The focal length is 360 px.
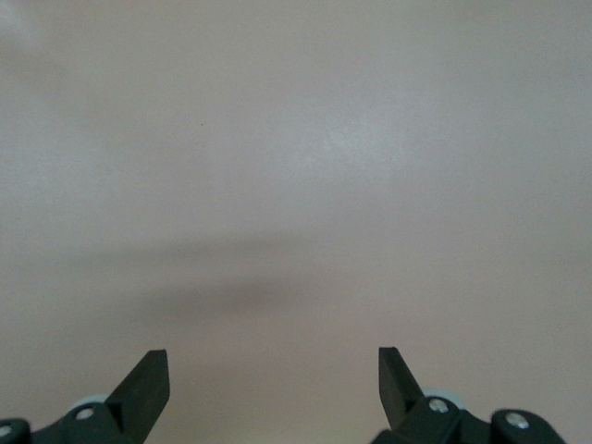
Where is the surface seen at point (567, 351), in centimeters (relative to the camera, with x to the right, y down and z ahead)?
(49.2, 23.5, 64.8)

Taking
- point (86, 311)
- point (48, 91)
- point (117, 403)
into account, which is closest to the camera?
point (117, 403)

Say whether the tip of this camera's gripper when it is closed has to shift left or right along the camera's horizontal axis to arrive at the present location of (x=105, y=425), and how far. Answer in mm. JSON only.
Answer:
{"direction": "left", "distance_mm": 43}

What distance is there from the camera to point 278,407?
0.655 m

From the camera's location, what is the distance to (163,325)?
636 millimetres

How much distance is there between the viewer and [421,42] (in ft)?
1.913

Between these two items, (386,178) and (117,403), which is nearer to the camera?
(117,403)

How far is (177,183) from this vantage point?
1.995 feet

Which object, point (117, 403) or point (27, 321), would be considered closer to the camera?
point (117, 403)

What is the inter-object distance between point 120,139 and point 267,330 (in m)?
0.415

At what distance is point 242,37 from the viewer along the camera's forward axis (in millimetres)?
580

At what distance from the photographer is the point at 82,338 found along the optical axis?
25.08 inches

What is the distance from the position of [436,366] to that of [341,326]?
0.628ft

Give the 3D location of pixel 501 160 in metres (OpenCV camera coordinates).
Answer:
(0.348, -0.108, 0.607)

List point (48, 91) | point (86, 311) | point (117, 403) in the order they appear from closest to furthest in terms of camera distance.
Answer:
point (117, 403)
point (48, 91)
point (86, 311)

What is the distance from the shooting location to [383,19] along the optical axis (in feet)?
1.897

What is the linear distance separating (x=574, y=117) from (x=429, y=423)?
2.297ft

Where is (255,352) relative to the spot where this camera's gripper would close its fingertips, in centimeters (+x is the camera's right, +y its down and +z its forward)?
(-6.6, 17.3, 47.9)

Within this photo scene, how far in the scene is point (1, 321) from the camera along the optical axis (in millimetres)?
631

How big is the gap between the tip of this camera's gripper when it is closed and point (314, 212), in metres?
0.460

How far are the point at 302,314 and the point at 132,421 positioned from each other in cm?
52.9

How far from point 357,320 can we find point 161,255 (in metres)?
0.364

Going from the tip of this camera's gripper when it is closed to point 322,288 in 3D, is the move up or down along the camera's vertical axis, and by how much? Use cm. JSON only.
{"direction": "down", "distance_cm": 5.4}

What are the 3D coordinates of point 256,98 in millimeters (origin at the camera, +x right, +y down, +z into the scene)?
(-69, -207, 592)

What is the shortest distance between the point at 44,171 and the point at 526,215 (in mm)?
832

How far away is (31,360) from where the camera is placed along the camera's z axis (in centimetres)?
64.0
